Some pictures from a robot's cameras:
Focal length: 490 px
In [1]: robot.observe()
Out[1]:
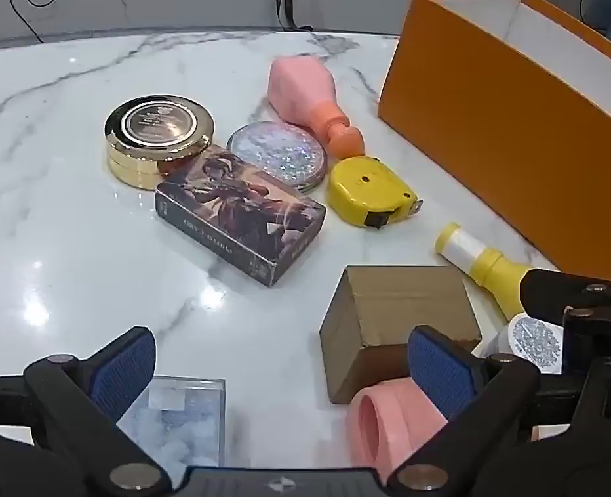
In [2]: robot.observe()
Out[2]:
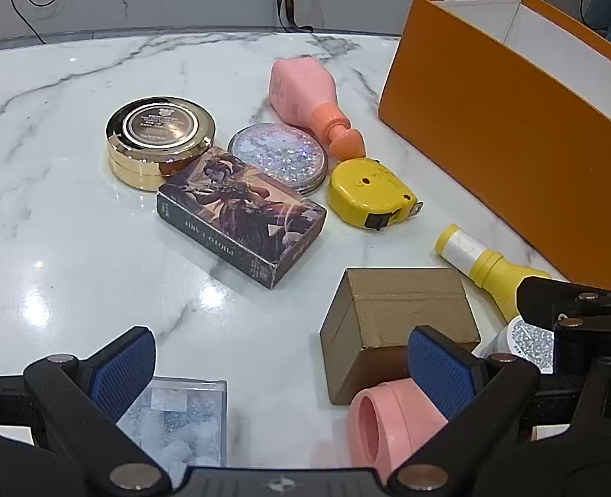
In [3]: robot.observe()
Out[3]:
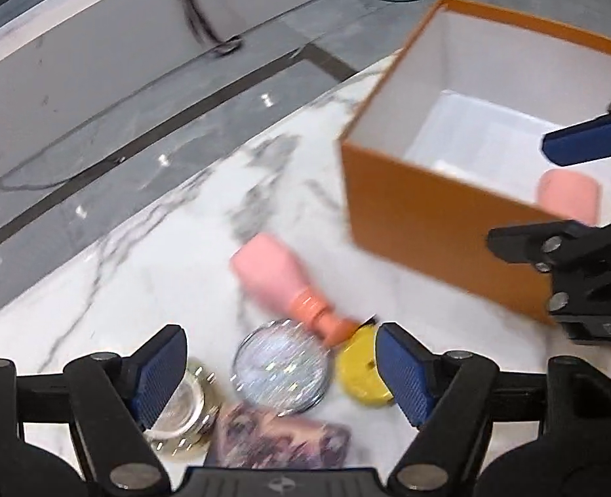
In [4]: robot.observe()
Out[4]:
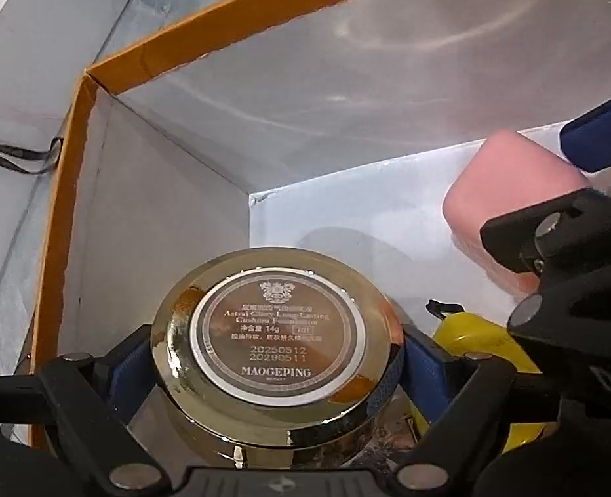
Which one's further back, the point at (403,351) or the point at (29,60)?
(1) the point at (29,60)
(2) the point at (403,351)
1
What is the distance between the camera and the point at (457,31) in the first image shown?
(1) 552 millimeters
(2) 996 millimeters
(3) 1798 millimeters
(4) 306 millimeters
4
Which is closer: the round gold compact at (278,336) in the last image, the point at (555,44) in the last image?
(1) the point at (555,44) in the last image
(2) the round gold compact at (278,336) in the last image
2
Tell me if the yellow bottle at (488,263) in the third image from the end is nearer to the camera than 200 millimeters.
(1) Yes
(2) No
2
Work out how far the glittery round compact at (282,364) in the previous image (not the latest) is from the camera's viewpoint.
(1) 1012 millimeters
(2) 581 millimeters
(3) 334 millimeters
3
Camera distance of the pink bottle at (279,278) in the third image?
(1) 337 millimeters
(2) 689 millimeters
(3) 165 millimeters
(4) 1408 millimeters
1
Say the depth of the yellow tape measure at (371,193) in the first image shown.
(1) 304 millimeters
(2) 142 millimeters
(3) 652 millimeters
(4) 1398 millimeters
1
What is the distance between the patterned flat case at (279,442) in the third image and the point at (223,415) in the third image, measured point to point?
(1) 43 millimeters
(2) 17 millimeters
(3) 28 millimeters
1
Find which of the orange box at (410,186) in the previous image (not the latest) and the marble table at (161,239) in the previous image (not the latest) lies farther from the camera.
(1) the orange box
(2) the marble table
2
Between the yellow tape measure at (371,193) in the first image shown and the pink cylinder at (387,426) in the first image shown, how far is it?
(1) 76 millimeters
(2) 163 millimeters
2
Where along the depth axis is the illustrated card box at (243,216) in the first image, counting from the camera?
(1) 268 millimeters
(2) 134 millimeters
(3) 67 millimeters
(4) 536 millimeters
1
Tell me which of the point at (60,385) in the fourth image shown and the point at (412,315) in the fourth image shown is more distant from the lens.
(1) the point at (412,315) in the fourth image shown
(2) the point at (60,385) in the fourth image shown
1
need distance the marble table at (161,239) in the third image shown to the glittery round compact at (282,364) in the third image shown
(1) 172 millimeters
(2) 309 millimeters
1
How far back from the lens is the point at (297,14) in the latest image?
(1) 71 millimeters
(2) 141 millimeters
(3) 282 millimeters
2
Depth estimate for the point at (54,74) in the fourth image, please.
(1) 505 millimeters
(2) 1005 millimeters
2
